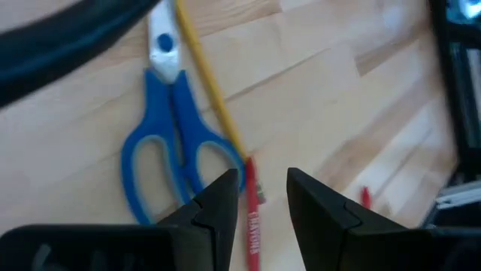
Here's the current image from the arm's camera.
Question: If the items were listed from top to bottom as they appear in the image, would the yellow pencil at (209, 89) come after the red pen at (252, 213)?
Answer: no

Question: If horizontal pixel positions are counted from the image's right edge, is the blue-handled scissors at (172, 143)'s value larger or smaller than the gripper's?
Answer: larger

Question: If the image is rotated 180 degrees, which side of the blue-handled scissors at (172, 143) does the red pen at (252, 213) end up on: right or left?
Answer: left

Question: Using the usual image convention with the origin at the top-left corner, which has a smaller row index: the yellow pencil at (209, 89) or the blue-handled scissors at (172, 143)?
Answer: the yellow pencil

